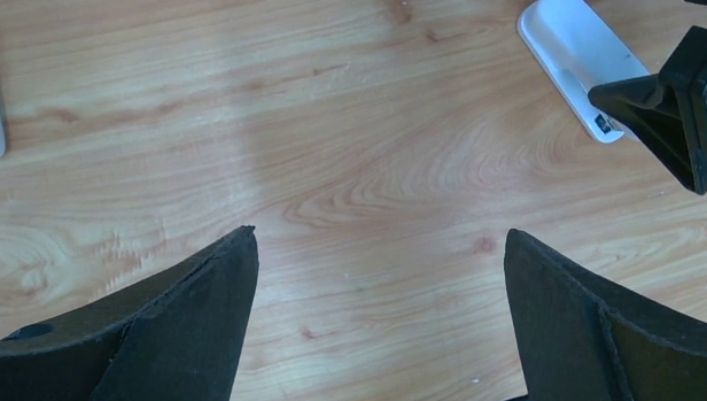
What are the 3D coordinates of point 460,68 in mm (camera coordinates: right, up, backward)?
(69, 85, -314)

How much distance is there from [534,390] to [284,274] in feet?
0.73

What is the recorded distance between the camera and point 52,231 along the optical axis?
0.31 metres

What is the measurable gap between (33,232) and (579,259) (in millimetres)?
352

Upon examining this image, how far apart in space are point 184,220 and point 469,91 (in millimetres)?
198

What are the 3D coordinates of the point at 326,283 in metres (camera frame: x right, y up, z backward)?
(-0.017, -0.054, -0.328)

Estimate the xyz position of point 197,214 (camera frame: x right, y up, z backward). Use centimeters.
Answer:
(-9.6, -0.8, -31.4)

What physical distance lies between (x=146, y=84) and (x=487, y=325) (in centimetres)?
27.0

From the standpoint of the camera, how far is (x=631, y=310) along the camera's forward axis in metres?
0.09

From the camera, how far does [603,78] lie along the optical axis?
27.1 cm

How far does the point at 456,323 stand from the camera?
1.116 ft

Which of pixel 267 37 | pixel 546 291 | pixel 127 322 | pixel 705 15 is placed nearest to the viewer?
pixel 127 322

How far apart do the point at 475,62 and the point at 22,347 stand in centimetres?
29.7

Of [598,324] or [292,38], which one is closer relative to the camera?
[598,324]

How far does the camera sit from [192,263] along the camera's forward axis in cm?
11.2

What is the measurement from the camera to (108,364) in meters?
0.07

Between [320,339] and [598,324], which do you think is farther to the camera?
[320,339]

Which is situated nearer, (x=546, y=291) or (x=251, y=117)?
(x=546, y=291)

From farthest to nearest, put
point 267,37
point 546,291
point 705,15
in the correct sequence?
1. point 705,15
2. point 267,37
3. point 546,291

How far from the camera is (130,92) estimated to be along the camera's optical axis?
0.984 ft

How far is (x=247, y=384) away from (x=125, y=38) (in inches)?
8.97

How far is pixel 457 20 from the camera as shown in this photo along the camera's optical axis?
0.31 m

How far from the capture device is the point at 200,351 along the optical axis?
105 millimetres
